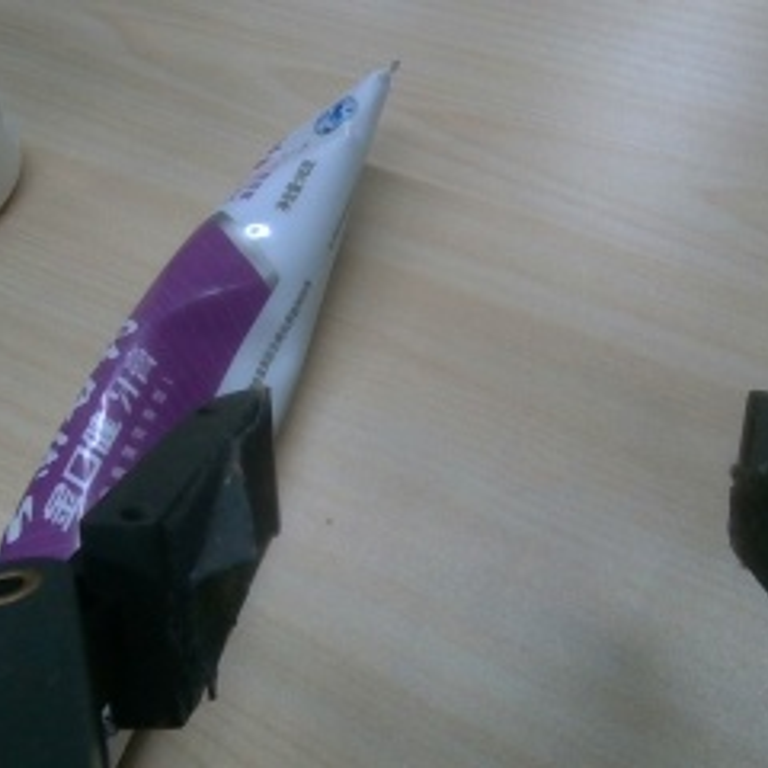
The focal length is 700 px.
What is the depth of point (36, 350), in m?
0.172
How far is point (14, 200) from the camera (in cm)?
20.3
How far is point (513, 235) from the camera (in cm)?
19.1
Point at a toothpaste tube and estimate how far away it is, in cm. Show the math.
Position in the image: (212, 337)
Edges: (154, 283), (292, 386)
Size in the image = √((292 − 154)² + (386 − 283)²) = 172 px
Actual size ≈ 3.6 cm
Depth = focal length × actual size / size in the image = 700 × 3.6 / 172 = 14.7 cm
